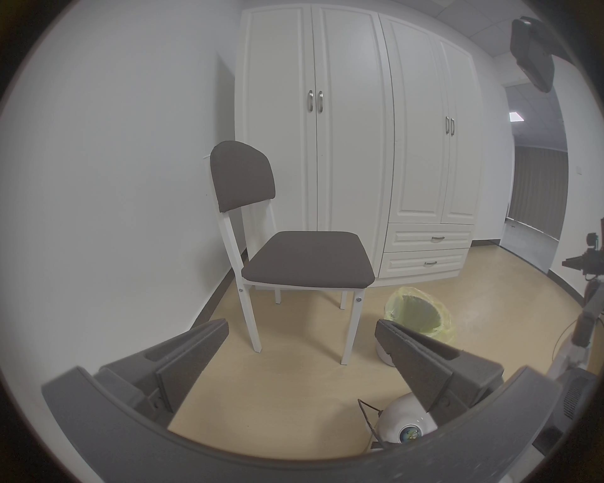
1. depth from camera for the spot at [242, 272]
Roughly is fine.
It's about 46 cm away.
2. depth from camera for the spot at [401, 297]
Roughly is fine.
It's about 58 cm away.
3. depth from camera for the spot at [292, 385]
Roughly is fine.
It's about 48 cm away.
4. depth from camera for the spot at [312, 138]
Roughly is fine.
It's about 69 cm away.
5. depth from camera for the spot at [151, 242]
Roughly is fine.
It's about 46 cm away.
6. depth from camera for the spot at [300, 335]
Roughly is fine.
It's about 71 cm away.
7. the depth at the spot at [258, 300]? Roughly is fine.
Roughly 94 cm.
